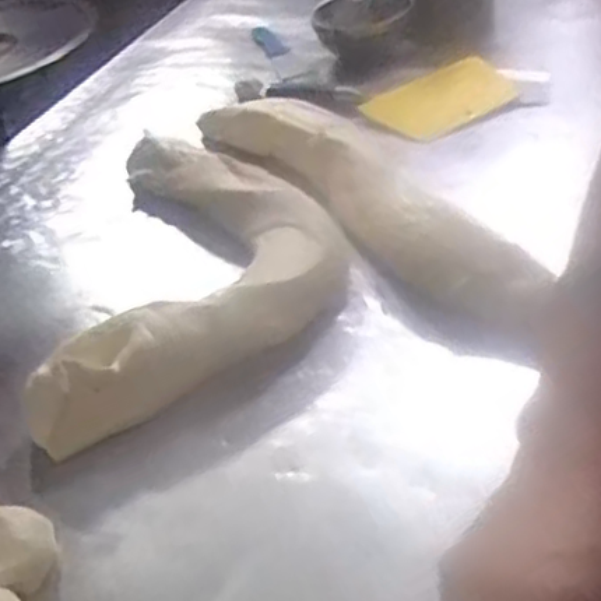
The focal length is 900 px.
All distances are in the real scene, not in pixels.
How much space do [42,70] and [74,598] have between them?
1639mm

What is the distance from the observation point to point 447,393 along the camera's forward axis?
638 mm

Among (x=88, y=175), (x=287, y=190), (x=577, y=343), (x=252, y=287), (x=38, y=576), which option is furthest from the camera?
(x=88, y=175)

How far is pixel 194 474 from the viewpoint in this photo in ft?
2.032

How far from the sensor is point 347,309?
73.1 centimetres

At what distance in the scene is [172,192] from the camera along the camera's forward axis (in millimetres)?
873

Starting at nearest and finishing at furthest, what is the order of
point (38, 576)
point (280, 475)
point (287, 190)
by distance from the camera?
point (38, 576), point (280, 475), point (287, 190)

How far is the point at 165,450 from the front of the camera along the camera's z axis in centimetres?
63.4

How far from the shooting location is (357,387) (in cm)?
67.1

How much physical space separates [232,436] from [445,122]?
1.796 feet

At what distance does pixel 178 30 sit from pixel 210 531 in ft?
2.938

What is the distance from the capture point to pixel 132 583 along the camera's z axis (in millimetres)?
549

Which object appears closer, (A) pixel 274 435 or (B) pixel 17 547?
(B) pixel 17 547

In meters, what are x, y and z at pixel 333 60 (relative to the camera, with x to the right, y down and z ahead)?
(0.042, -0.307, 1.152)

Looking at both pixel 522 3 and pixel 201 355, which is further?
pixel 522 3

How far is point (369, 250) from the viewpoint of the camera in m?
0.791

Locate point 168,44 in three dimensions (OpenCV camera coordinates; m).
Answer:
(-0.185, -0.358, 1.249)

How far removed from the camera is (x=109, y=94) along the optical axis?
1160 mm

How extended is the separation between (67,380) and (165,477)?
0.313 feet

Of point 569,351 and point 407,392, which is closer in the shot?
point 569,351

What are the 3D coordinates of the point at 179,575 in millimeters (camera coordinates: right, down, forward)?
(-75, 169, 552)

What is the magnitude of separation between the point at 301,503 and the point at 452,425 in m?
0.116

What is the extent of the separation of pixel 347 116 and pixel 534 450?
0.663m
